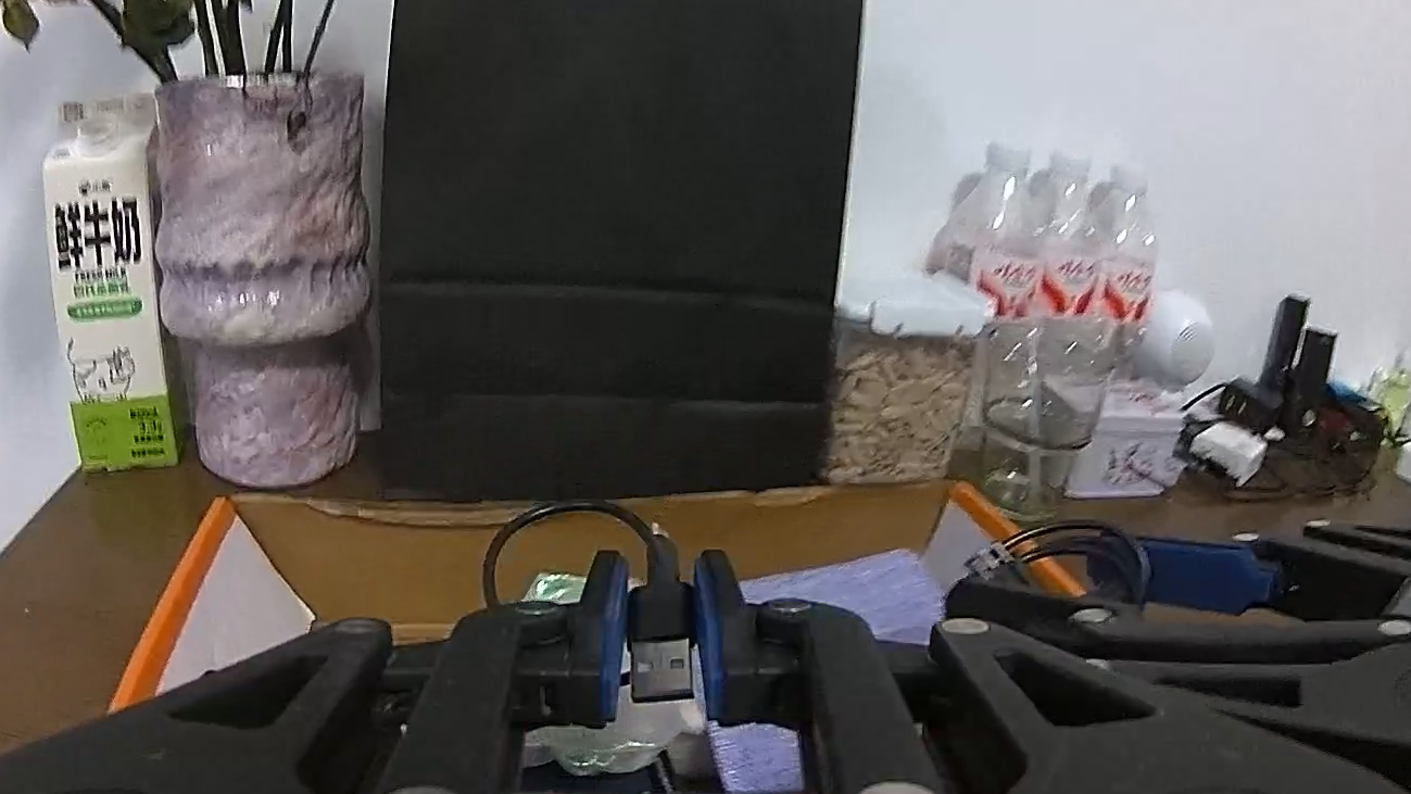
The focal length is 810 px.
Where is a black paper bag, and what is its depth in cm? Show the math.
Position in the image: (617, 141)
Edge pixels: (381, 200), (840, 235)
Apparent size = √((840 − 381)² + (235 − 200)²) = 460 px
True size ≈ 25.1 cm
Distance = focal length × true size ÷ apparent size = 810 × 25.1 ÷ 460 = 44.2 cm
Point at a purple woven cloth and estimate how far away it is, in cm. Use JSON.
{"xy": [889, 587], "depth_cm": 29.1}
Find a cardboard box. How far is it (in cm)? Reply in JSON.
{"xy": [267, 567], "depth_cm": 30.5}
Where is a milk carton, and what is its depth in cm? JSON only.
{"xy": [92, 175], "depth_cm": 38.3}
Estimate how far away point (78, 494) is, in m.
0.41
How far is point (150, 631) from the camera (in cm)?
21.2
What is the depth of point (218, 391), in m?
0.43
